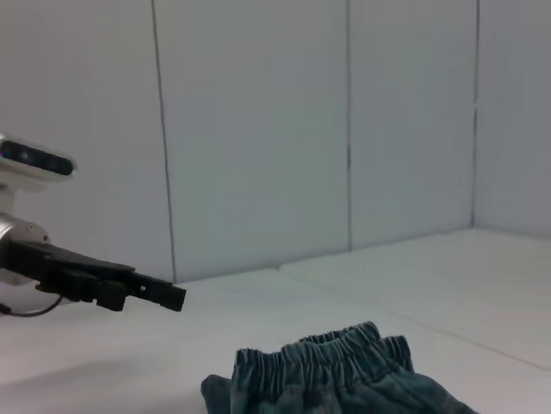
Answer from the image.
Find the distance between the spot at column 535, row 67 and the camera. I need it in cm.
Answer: Roughly 107cm.
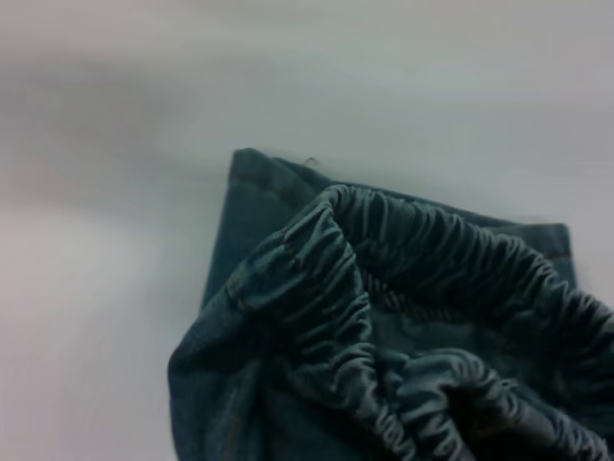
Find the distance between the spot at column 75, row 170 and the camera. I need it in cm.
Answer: Roughly 29cm.
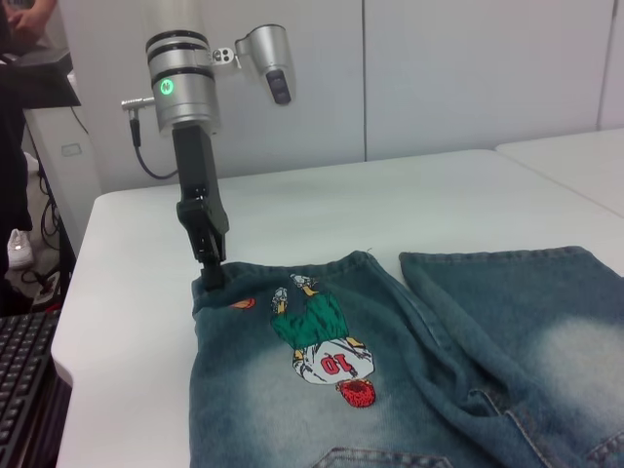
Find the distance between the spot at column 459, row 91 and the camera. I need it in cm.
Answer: Roughly 86cm.
